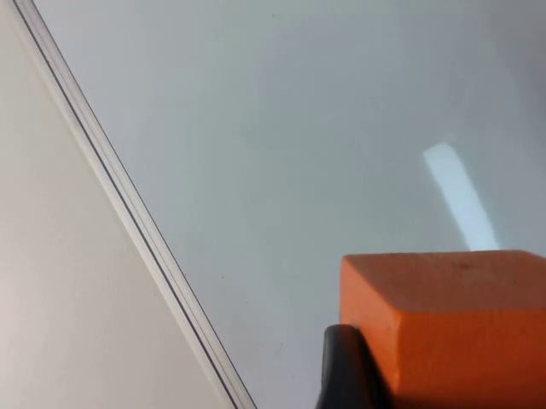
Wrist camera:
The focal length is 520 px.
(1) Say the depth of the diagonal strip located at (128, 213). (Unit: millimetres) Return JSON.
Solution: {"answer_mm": 334}
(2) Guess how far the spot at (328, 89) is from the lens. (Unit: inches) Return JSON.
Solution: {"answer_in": 13.5}
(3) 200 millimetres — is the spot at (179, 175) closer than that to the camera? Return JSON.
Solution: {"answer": false}
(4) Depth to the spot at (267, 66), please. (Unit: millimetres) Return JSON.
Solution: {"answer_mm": 346}
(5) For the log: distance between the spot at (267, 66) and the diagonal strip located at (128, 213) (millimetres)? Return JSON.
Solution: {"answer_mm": 132}
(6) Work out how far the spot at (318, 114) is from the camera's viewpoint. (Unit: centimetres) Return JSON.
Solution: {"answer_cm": 34.0}
